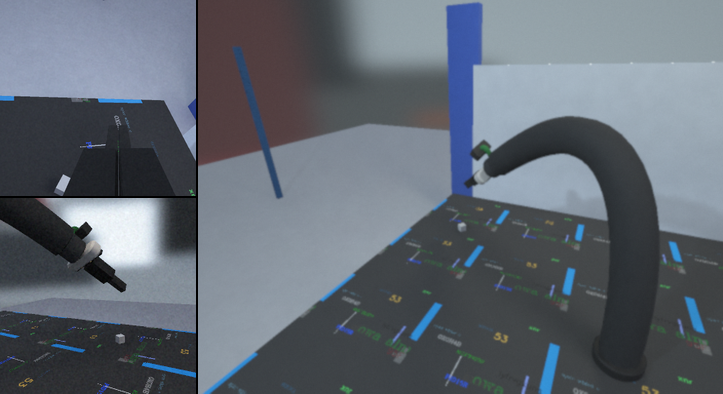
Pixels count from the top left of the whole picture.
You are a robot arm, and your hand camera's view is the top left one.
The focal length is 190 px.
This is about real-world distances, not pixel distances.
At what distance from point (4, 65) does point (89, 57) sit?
0.653 meters

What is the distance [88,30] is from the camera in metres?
1.996

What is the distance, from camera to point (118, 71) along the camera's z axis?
5.551 feet

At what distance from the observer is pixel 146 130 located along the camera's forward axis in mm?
389

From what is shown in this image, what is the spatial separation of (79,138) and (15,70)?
46.00 inches

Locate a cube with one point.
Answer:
(62, 185)

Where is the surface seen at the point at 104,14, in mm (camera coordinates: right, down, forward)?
(89, -990, 2360)

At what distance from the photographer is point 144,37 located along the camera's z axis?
2.294 meters

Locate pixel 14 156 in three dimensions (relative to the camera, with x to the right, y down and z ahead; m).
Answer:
(-0.119, 0.083, 0.284)

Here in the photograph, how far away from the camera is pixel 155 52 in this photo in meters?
2.132

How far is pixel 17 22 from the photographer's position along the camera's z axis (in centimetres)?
171.5

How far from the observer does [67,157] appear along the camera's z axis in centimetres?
30.5

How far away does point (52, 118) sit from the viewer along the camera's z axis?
0.344m
